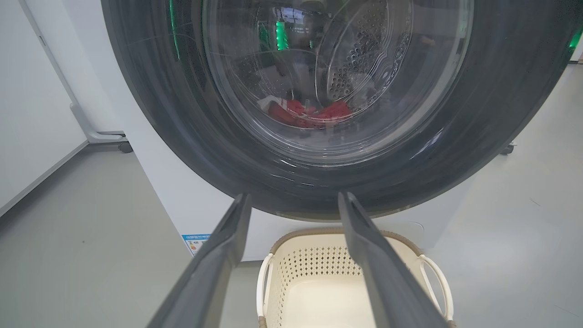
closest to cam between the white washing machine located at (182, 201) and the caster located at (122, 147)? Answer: The white washing machine.
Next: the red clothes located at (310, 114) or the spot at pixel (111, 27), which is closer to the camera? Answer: The spot at pixel (111, 27).
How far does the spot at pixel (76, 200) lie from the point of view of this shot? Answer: 28.1 inches.
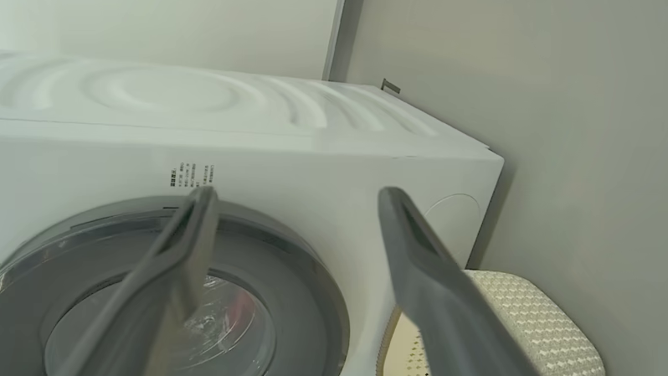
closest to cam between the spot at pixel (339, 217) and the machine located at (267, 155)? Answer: The machine located at (267, 155).
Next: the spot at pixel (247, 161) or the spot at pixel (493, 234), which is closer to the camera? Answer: The spot at pixel (247, 161).
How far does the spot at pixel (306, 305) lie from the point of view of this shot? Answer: 19.6 inches.
